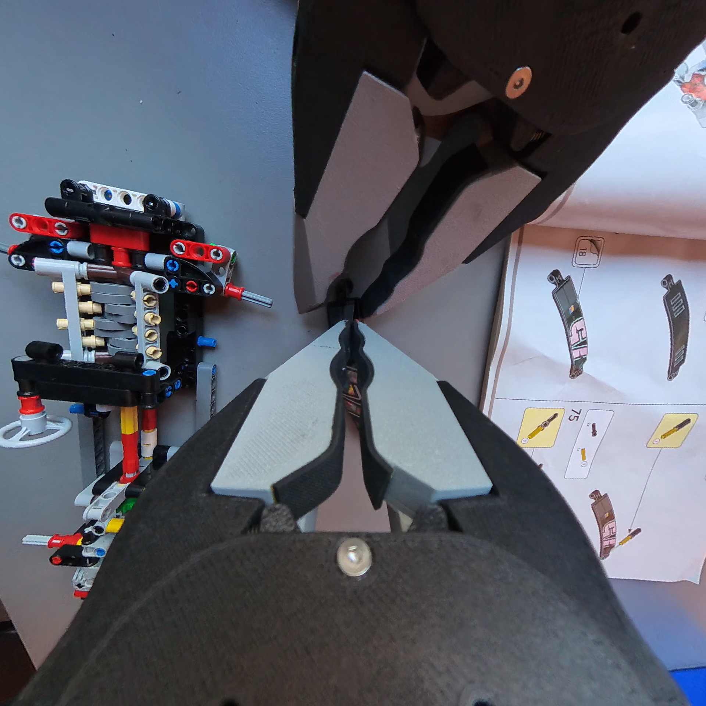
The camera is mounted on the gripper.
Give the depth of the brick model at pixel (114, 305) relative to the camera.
131 mm
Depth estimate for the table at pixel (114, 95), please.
137 mm
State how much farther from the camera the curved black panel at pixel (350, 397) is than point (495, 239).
59 mm
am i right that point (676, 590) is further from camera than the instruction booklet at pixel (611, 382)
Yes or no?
yes
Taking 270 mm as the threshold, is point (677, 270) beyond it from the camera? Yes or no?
no
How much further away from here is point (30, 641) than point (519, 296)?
54 mm
